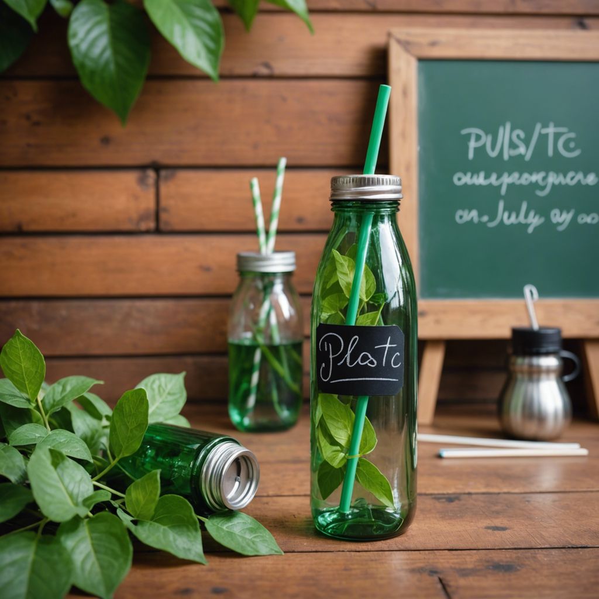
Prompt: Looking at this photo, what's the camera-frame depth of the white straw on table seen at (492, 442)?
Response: The depth of the white straw on table seen at (492, 442) is 83 cm.

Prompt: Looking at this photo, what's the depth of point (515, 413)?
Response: The depth of point (515, 413) is 83 cm.

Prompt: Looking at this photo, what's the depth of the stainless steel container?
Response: The depth of the stainless steel container is 83 cm.

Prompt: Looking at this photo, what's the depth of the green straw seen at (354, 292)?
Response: The depth of the green straw seen at (354, 292) is 61 cm.

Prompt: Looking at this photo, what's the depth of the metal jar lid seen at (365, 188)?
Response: The depth of the metal jar lid seen at (365, 188) is 61 cm.

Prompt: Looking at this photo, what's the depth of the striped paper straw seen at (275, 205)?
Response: The depth of the striped paper straw seen at (275, 205) is 89 cm.

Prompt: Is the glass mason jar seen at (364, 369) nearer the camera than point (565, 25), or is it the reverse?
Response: Of the glass mason jar seen at (364, 369) and point (565, 25), nearest the camera position is the glass mason jar seen at (364, 369).

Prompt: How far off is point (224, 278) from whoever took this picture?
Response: By my estimate, point (224, 278) is 95 cm from the camera.

